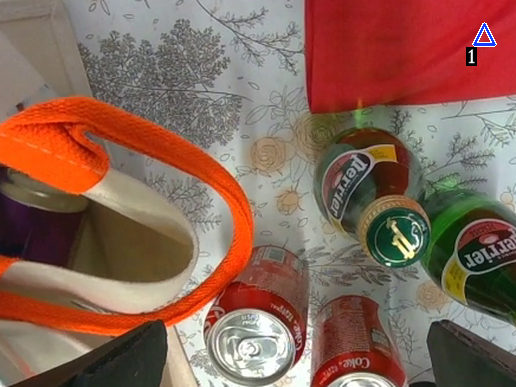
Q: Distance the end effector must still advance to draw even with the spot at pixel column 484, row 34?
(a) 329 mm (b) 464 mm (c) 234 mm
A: (c)
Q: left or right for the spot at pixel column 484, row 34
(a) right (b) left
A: (a)
